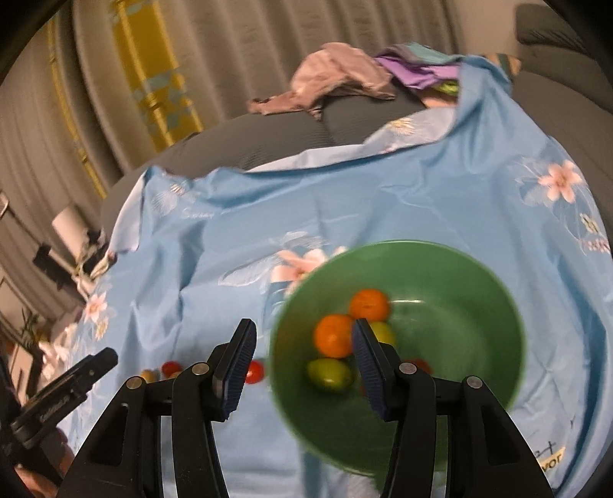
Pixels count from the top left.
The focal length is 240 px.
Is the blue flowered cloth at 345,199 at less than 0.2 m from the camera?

no

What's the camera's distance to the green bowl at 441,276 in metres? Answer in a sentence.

The distance between the camera and the green bowl at 441,276 comes out to 0.208 m.

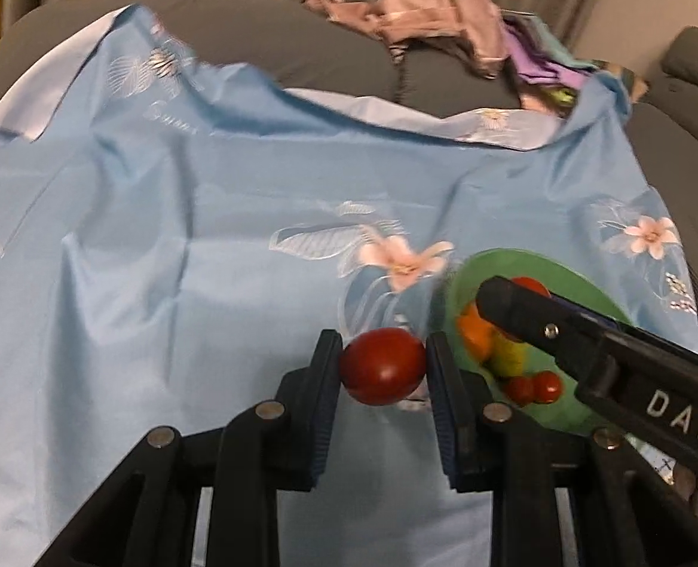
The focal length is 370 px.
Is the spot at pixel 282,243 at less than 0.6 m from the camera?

yes

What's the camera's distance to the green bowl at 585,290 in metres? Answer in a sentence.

The distance between the camera and the green bowl at 585,290 comes out to 0.308 m.

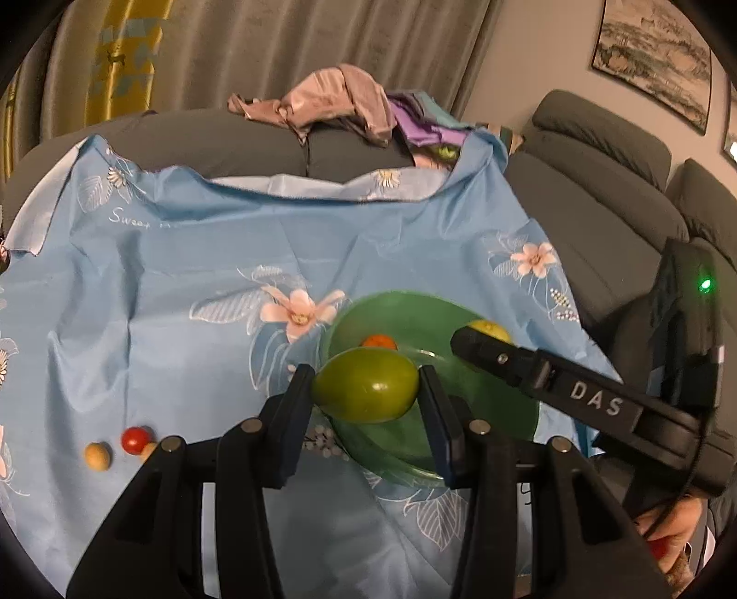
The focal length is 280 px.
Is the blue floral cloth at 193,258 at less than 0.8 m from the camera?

yes

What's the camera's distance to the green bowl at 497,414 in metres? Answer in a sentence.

The distance between the camera and the green bowl at 497,414 comes out to 0.258 m.

